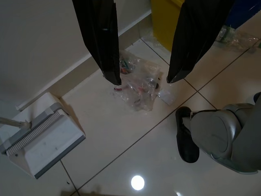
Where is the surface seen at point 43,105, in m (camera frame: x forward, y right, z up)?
(0.608, -0.315, -0.012)

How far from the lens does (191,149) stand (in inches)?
21.98

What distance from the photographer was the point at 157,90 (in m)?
0.657

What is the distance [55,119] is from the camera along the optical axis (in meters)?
0.595

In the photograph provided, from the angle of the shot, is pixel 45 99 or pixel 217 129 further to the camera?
pixel 45 99

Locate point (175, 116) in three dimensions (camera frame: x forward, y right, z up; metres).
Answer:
(0.626, 0.179, -0.055)

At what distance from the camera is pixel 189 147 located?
0.559 m

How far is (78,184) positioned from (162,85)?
1.611ft

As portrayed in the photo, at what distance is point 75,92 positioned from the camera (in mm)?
704

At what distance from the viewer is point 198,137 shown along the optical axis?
32.3 cm

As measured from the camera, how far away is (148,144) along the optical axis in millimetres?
604

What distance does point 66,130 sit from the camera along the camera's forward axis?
638mm

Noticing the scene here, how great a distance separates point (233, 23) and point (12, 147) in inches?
38.65

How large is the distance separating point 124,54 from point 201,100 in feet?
1.170

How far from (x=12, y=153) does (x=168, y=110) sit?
0.583 metres

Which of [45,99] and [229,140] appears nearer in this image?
[229,140]

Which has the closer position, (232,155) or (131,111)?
(232,155)
